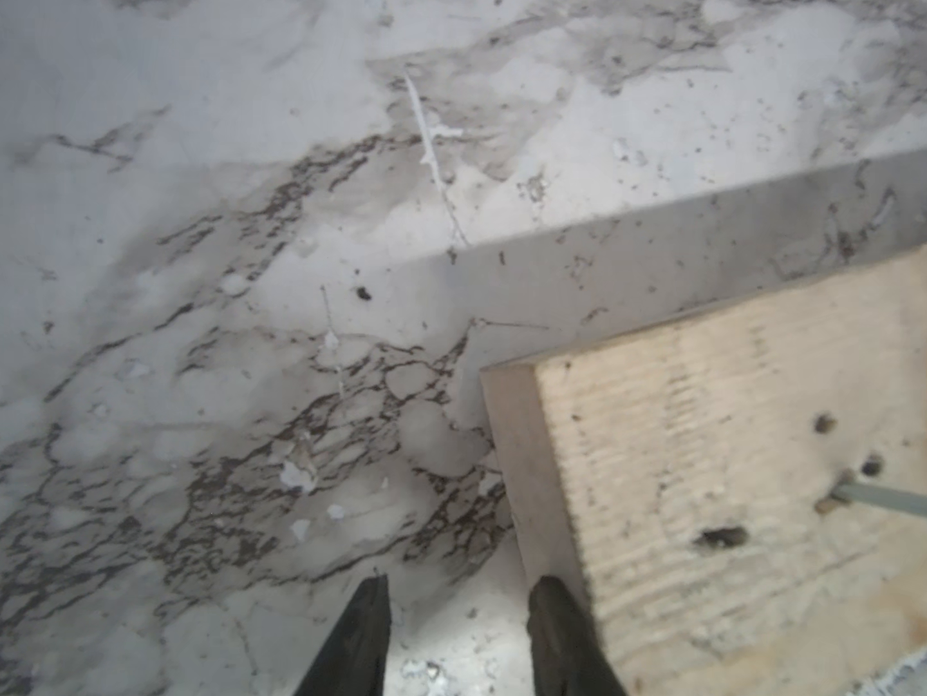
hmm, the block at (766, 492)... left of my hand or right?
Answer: right
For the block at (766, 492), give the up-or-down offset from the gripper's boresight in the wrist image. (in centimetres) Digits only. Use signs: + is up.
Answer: 2.1
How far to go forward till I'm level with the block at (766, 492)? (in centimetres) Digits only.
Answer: 0.8
